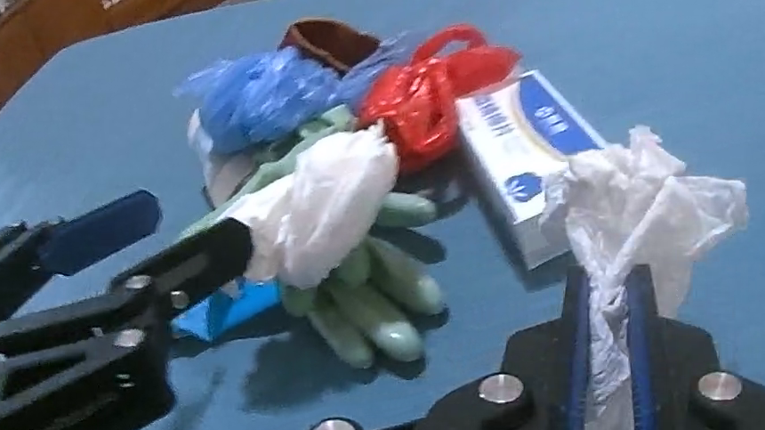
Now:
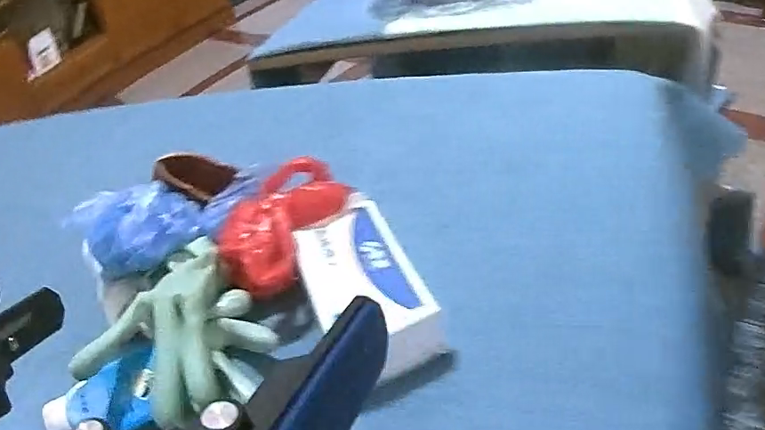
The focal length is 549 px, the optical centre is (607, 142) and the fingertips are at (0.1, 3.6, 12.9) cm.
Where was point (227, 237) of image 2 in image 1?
[373, 103]
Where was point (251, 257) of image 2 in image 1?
[407, 121]
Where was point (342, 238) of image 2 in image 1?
[510, 104]
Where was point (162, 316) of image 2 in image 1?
[298, 184]
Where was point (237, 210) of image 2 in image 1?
[384, 77]
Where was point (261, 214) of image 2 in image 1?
[414, 78]
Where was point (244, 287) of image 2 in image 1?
[397, 153]
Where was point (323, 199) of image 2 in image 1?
[486, 65]
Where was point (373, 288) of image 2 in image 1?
[552, 154]
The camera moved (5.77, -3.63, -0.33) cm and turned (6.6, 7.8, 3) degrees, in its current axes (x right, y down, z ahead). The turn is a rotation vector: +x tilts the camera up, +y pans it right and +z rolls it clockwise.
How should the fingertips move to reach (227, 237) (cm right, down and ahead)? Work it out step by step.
In image 1: (373, 103)
Lens distortion: too large to triangulate
Depth by eye ≈ 25.7 cm
Right of the camera ≈ -21.9 cm
Down from the camera ≈ 5.4 cm
From the fingertips = (right, down, depth) - fingertips = (-21.9, 5.4, 25.7) - (0.1, 3.6, 12.9) = (-22.0, 1.8, 12.8) cm
Would closing now pinch that exact spot? no
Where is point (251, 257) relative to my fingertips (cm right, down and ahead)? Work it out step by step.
In image 1: (407, 121)
Lens distortion: too large to triangulate
Depth by eye ≈ 24.3 cm
Right of the camera ≈ -19.0 cm
Down from the camera ≈ 6.1 cm
From the fingertips = (right, down, depth) - fingertips = (-19.0, 6.1, 24.3) - (0.1, 3.6, 12.9) = (-19.1, 2.5, 11.4) cm
Would closing now pinch that exact spot? no
